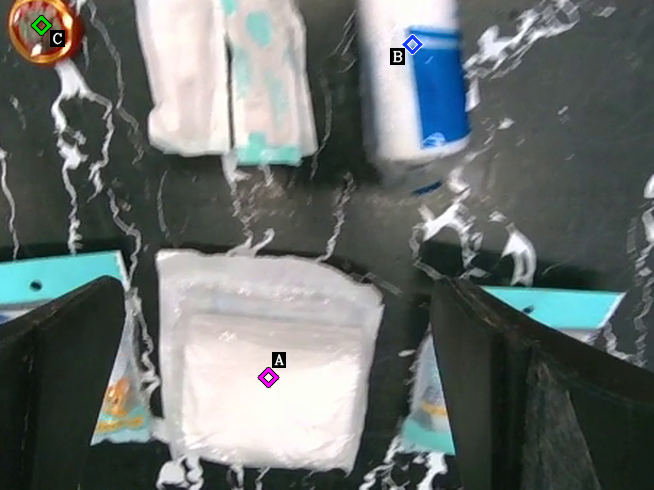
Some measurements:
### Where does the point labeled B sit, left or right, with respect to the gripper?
right

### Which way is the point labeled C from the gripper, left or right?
left

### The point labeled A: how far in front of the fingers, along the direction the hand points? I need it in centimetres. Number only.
2.5

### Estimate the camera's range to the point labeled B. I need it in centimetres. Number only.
18.4

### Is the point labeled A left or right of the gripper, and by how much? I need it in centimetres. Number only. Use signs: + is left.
0.9

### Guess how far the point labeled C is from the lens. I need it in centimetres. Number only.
20.8

